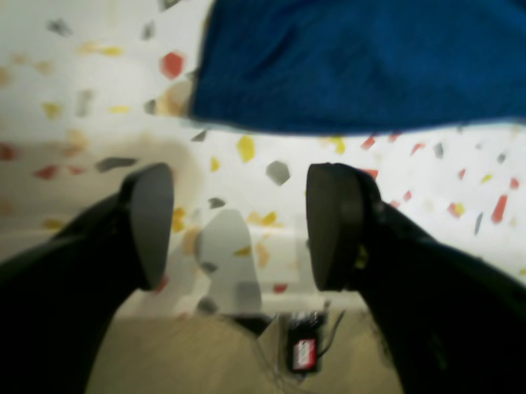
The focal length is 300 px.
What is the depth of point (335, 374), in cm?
104.1
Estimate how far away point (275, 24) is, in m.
0.173
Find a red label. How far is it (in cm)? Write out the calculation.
Location: (302, 353)
Edges: (304, 339), (304, 370)
Size in the image = 370 − 339 = 31 px
Actual size ≈ 10.5 cm
Depth = focal length × actual size ÷ size in the image = 300 × 10.5 ÷ 31 = 101.6 cm
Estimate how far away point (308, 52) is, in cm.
17.6
